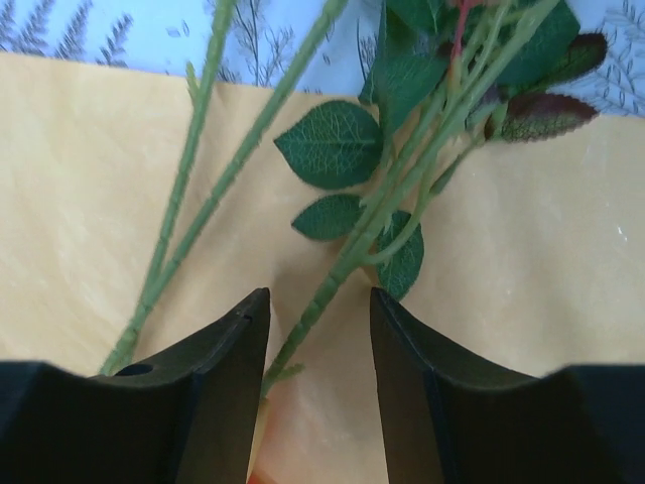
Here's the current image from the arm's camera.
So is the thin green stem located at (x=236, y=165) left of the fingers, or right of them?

left

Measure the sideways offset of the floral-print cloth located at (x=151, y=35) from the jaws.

7 centimeters to the left

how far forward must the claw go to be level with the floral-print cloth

9 centimeters

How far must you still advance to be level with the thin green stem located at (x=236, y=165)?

4 centimeters

